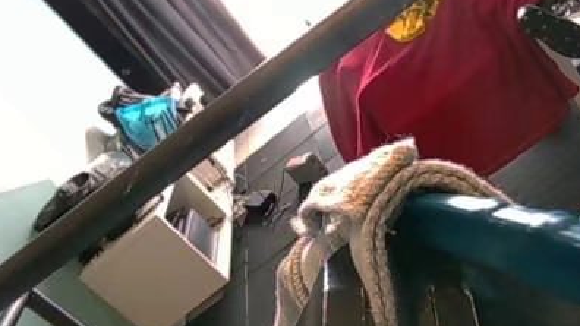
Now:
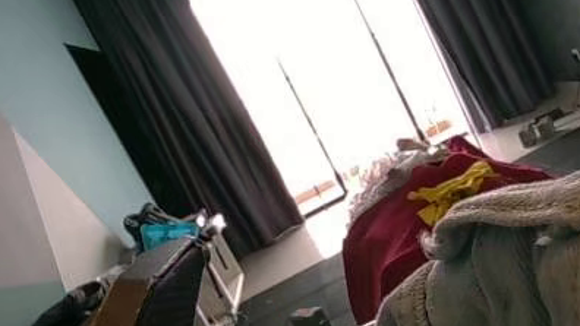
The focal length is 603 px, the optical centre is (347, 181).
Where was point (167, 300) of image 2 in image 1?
on the gripper
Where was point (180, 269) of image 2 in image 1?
on the gripper
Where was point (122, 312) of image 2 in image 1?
on the gripper
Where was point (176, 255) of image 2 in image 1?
on the gripper
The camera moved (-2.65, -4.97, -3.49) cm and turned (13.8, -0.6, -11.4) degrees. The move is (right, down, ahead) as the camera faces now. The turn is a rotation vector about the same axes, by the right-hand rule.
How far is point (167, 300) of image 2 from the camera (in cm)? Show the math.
In image 1: it moves with the camera, so can't triangulate
Depth ≈ 8.4 cm
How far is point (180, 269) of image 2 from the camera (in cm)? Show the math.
In image 1: it moves with the camera, so can't triangulate
Depth ≈ 9.2 cm
